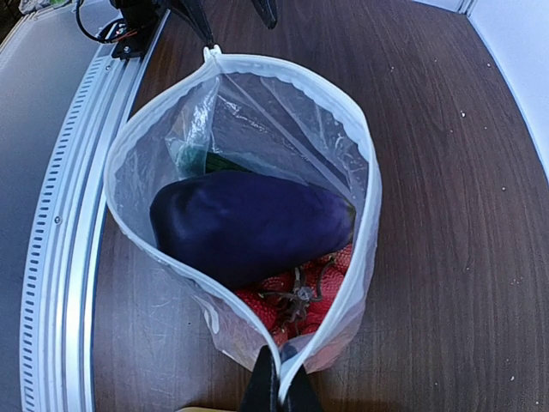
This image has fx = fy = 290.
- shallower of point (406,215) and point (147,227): point (147,227)
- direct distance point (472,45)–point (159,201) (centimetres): 69
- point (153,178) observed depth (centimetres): 16
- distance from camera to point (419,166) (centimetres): 36
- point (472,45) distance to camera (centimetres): 48
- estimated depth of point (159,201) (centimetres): 15
